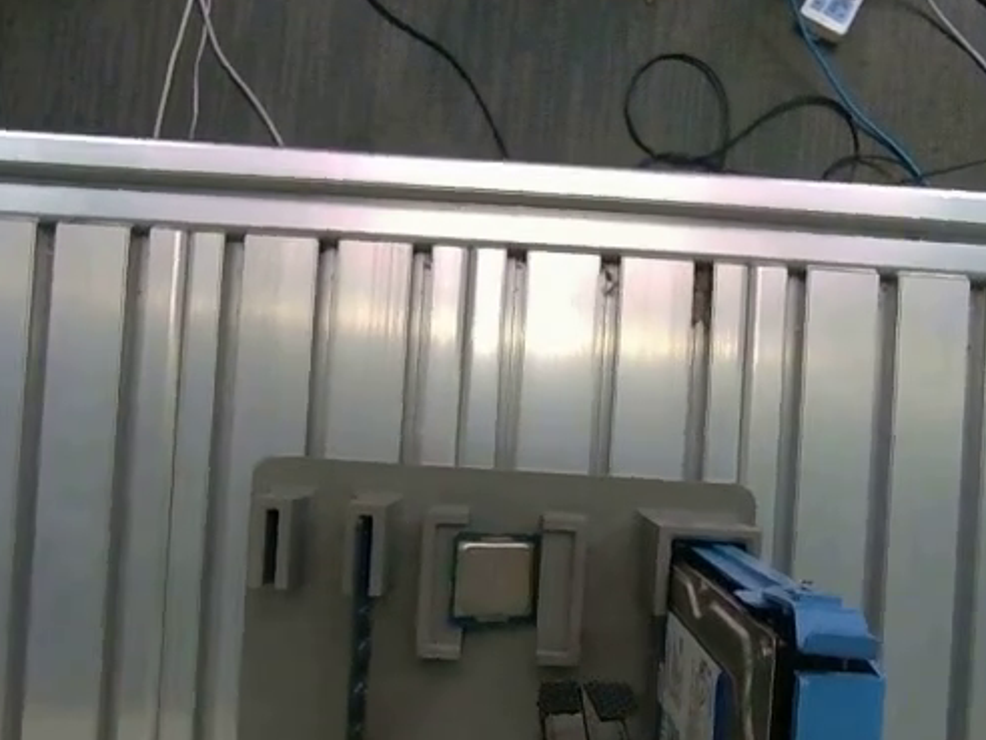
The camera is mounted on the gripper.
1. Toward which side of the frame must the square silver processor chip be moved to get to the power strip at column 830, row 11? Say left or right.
Right.
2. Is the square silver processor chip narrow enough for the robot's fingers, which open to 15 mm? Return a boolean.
False
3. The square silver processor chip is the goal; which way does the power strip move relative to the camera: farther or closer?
Closer.
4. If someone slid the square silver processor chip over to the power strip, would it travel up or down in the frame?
Up.
